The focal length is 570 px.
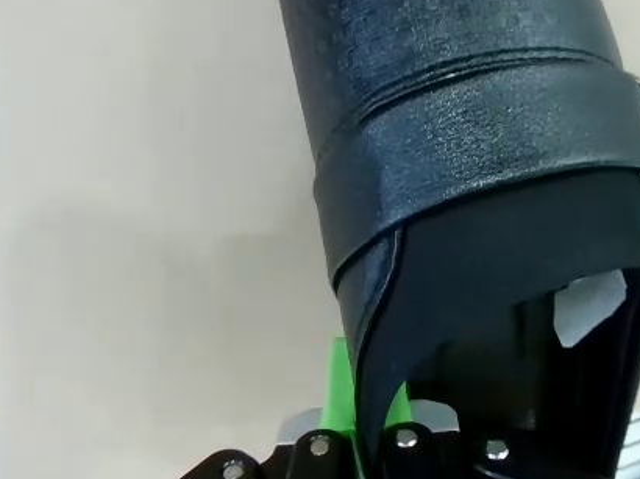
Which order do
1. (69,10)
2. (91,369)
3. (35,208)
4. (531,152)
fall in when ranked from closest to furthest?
(531,152) → (69,10) → (35,208) → (91,369)

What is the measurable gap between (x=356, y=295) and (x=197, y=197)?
0.127 metres

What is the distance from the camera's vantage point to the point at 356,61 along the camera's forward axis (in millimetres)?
107

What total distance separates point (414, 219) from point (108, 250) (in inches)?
6.68

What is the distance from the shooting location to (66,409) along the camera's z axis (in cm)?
26.7

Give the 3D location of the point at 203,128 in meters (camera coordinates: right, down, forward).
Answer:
(-0.044, -0.041, 0.208)

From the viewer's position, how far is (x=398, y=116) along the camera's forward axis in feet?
0.332

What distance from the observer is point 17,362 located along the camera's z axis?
0.843 feet

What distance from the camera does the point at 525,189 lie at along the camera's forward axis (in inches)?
3.62

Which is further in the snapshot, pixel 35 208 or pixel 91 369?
pixel 91 369

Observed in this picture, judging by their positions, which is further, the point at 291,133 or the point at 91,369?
the point at 91,369

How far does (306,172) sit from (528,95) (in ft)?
0.420

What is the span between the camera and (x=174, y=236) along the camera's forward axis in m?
0.226

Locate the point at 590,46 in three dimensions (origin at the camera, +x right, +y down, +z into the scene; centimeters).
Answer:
(5.3, -3.8, 9.8)

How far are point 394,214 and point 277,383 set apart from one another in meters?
0.173

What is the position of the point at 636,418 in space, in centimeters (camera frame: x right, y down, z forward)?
(27.7, 16.3, 43.1)

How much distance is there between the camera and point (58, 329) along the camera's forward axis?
248mm

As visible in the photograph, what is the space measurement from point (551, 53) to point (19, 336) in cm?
26.0

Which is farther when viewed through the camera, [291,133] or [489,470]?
[291,133]

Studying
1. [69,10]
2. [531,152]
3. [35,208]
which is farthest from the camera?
[35,208]

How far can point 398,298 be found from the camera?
0.101 meters

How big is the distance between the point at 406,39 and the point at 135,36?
132mm

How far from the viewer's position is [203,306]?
0.240 m
